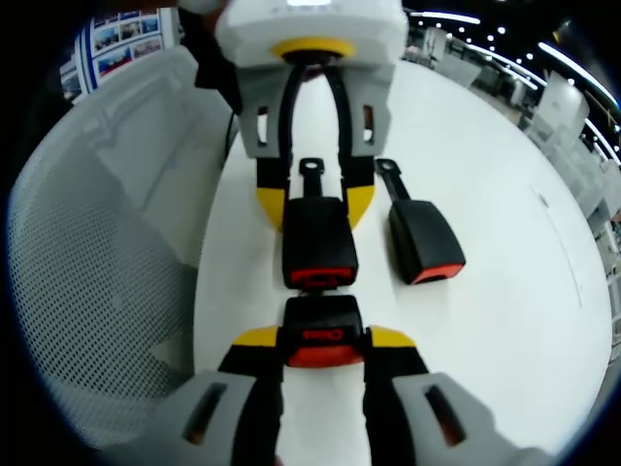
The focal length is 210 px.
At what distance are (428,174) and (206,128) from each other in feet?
1.015

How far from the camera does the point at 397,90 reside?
0.430 meters

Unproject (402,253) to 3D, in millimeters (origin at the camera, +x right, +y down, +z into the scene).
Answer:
(67, 12, 152)

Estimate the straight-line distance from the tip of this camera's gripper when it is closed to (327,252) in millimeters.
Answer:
53

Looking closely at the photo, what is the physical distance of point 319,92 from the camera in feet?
1.228

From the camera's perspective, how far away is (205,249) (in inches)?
6.56

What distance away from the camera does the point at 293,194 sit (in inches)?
7.93

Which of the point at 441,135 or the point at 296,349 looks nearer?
the point at 296,349

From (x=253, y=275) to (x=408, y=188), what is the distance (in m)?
0.183

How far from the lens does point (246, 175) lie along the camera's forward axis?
8.60 inches

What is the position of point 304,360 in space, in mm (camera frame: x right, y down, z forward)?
(-7, 71, 104)

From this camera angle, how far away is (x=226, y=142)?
0.264 meters

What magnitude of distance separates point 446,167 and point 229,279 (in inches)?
11.94

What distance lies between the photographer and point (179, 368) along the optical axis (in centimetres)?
11.4

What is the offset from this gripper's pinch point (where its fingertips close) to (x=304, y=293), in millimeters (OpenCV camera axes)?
(-13, -21, 23)

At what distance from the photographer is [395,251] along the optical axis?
0.168 meters

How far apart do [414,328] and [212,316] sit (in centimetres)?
15.5

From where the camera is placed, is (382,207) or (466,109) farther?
(466,109)

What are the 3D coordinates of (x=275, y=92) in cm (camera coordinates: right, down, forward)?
(-2.4, -8.4, 9.5)

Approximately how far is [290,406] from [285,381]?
0.020 meters

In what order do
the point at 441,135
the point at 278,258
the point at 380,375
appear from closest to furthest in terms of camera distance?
the point at 380,375
the point at 278,258
the point at 441,135

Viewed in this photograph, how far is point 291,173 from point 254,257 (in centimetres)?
10.6

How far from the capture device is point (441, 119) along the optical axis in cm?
34.3

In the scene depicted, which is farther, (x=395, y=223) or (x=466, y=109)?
(x=466, y=109)

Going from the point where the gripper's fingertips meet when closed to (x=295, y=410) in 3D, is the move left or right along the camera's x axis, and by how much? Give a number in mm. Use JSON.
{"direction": "left", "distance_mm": 18}

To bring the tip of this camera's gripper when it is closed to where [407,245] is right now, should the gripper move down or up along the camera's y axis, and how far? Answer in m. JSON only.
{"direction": "up", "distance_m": 0.057}

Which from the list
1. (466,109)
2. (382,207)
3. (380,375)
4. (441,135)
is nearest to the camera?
(380,375)
